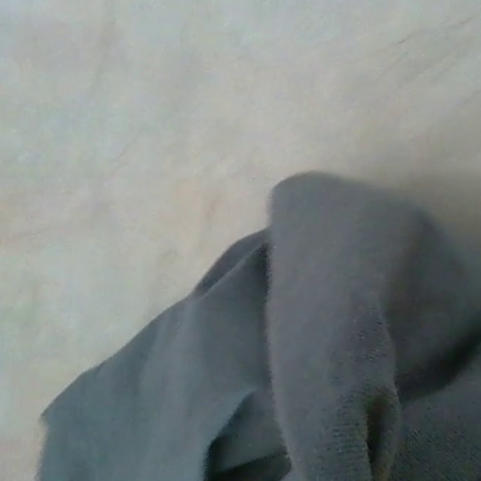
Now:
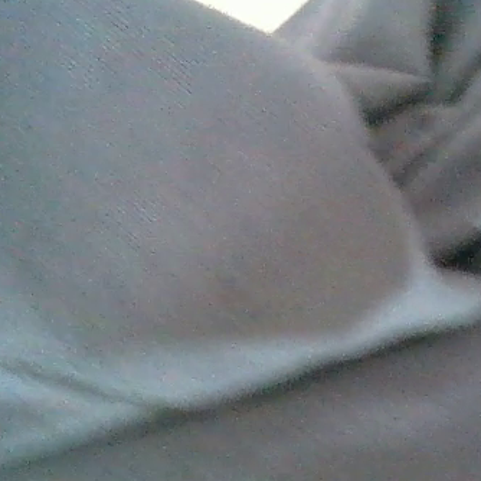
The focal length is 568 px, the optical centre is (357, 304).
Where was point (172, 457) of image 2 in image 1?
out of view
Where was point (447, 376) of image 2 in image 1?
out of view
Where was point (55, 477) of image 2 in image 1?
out of view
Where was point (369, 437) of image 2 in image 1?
out of view
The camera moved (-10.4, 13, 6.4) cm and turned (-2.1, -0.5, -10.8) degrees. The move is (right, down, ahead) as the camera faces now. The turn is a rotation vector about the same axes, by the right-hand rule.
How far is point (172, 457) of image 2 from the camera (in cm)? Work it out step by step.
In image 1: out of view, so can't triangulate
Depth by eye ~ 12.5 cm
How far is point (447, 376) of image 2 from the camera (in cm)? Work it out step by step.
In image 1: out of view, so can't triangulate
Depth by eye ~ 14.4 cm
